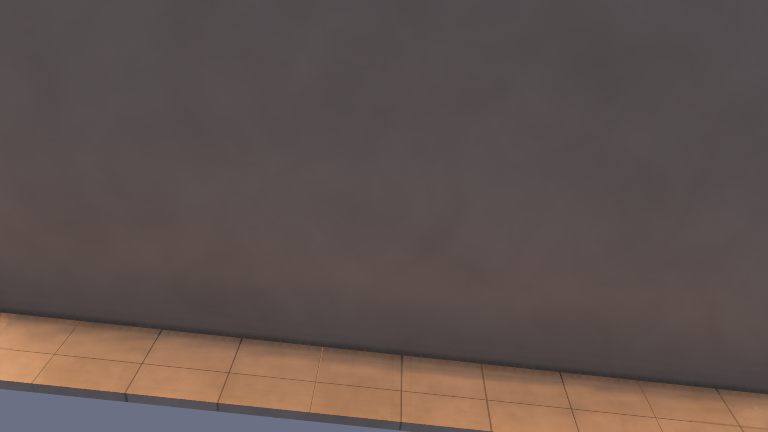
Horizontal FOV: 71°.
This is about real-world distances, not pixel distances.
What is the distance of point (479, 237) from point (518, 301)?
354 millimetres

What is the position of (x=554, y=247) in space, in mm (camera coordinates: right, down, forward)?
(648, 120, 2033)

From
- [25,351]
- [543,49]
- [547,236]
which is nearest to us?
[543,49]

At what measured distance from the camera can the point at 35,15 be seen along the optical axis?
5.507 ft

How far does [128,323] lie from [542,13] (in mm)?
2038

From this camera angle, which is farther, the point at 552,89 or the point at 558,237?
the point at 558,237

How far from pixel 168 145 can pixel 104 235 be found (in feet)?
1.662

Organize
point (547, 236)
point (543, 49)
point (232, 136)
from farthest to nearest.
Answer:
point (547, 236), point (232, 136), point (543, 49)

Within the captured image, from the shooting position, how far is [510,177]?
6.213ft

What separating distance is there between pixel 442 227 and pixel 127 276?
1295 mm

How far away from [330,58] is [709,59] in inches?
46.64

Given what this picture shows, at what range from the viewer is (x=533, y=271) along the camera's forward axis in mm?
2092

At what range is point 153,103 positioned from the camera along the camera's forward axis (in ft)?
5.933

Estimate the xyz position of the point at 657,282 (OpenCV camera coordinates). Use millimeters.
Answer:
(1071, 260, 2095)

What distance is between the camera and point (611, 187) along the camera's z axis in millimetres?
1898

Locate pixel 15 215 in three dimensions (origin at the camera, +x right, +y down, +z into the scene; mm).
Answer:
(-1417, -2, 2057)

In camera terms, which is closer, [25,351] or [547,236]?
[547,236]

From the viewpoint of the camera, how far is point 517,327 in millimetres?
2238

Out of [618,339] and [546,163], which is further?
[618,339]

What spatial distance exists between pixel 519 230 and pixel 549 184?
0.690ft

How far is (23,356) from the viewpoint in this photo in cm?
211.9

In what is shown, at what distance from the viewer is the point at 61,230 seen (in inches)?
82.03

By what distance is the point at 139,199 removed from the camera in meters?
1.999
